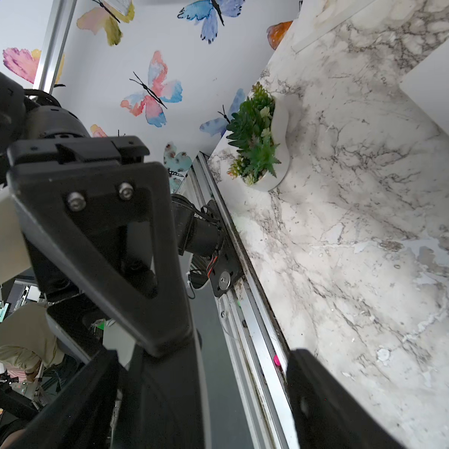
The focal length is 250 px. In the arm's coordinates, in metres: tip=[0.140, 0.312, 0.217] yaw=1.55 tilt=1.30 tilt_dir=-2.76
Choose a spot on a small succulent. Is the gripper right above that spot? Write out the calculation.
Small succulent: at (250, 127)
Where the gripper would land: (425, 393)
Offset right in the image ≈ -0.060 m
Offset up in the image ≈ 0.327 m
Image right, in the arm's axes = (cos(yaw), sin(yaw)) = (cos(1.55), sin(1.55)) = (0.021, 1.000)
Image up, in the arm's axes = (-sin(yaw), cos(yaw)) = (-1.000, 0.021)
Move = offset right · image right + offset up · image up = -0.060 · (0.021, 1.000) + 0.327 · (-1.000, 0.021) = (-0.328, -0.053) m
New position = tip + move = (0.140, 0.312) + (-0.328, -0.053) = (-0.188, 0.259) m
Length of the move = √((-0.328)² + (-0.053)²) = 0.332 m
Lined up (within 0.02 m)? 0.332 ≥ 0.02, so no
